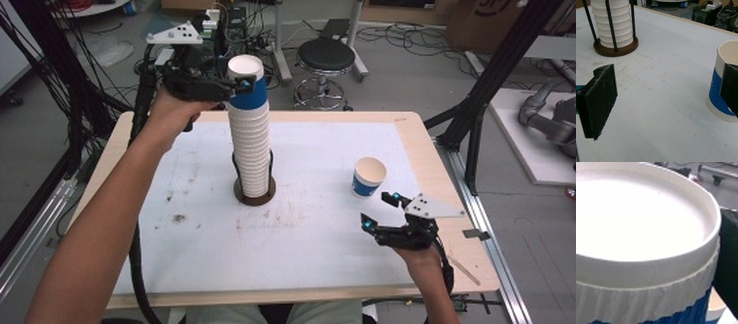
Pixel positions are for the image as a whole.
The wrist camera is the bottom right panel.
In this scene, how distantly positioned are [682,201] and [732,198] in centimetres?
227.7

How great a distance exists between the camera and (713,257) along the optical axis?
8.3cm

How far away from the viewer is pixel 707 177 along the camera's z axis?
2519mm

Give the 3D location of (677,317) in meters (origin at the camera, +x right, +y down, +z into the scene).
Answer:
(0.004, 0.017, 0.076)

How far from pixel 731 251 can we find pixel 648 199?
0.03 meters

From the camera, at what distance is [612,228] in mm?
80

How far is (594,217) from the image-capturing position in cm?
8.3

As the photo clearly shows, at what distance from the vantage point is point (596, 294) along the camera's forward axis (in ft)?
0.22

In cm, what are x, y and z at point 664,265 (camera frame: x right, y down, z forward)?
(0.1, 0.5, 6.9)

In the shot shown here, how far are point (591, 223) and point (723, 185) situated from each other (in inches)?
96.98

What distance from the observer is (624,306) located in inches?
2.66

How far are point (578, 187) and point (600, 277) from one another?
3.8cm

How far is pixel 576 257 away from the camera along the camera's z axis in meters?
0.06

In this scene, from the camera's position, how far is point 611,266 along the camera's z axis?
0.07m

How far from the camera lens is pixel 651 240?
0.262 ft

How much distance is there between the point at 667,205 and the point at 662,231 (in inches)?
0.49

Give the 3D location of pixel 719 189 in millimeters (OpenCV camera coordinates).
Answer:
(416, -376, 2392)
